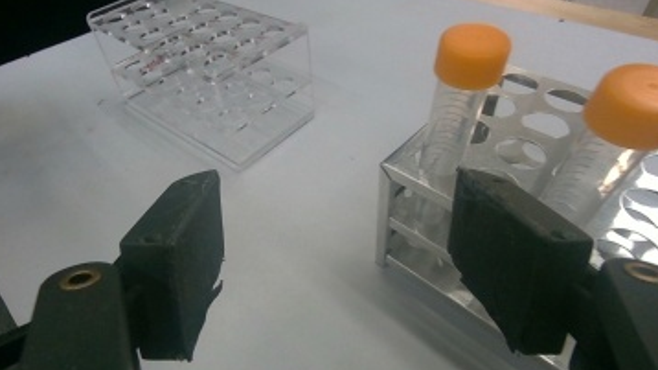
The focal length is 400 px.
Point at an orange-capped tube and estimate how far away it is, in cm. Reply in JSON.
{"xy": [642, 102], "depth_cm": 9.2}
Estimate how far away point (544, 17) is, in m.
0.391
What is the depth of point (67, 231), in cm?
25.2
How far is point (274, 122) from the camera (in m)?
0.303
